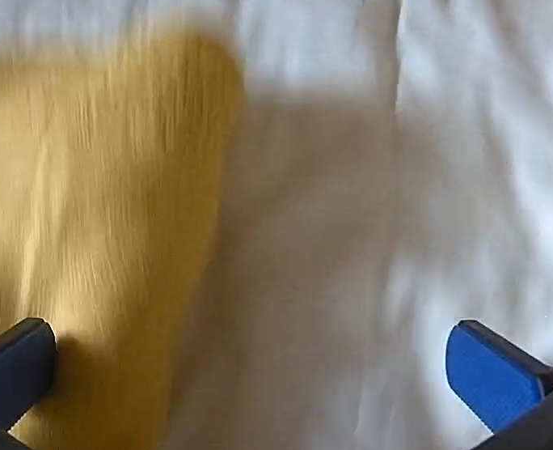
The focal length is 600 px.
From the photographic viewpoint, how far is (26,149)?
0.182m

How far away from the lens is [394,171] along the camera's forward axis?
20.8 centimetres

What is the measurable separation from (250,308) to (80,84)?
0.318 feet

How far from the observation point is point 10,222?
0.532ft

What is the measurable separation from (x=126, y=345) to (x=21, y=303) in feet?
0.106

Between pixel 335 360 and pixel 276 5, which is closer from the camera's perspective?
pixel 335 360

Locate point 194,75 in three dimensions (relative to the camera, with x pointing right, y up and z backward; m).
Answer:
(-0.026, 0.047, -0.186)

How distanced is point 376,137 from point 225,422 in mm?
120

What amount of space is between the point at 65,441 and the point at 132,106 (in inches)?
4.05

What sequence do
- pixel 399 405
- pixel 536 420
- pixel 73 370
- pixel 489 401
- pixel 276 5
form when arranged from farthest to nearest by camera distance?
1. pixel 276 5
2. pixel 399 405
3. pixel 73 370
4. pixel 489 401
5. pixel 536 420

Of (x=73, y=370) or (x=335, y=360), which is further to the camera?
(x=335, y=360)

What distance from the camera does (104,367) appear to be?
130 mm

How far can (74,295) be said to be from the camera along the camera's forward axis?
0.460ft

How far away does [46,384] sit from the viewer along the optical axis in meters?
0.119

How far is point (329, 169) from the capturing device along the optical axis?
0.209m

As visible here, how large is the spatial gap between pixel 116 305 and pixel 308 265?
6.4 centimetres

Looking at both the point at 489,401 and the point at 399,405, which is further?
the point at 399,405

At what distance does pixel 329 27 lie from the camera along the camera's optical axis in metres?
0.274

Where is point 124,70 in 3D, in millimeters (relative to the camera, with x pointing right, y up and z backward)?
(-51, 51, -193)

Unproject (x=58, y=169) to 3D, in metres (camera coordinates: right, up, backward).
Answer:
(-0.064, 0.016, -0.170)

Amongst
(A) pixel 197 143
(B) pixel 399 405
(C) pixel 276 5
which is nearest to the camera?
(B) pixel 399 405

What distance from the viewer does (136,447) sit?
12.8 centimetres

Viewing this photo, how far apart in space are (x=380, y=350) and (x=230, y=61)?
10.6cm
